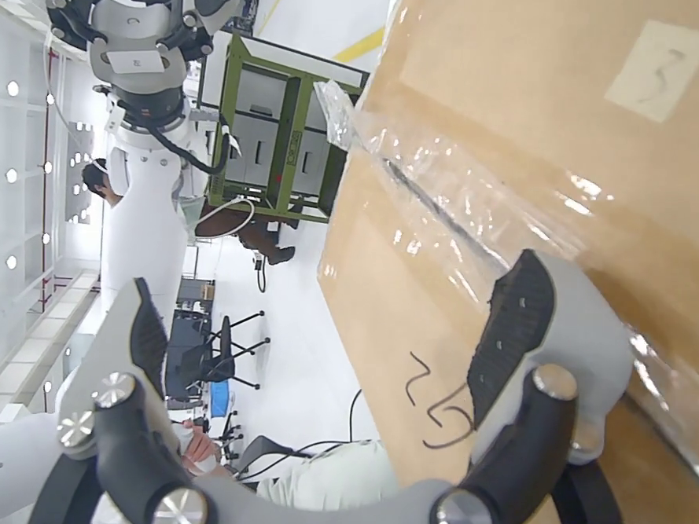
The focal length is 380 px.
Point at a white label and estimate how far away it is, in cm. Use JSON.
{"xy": [667, 55], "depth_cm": 7.5}
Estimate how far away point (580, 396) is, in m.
0.071
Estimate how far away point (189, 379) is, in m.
3.422
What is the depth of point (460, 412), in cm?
13.7
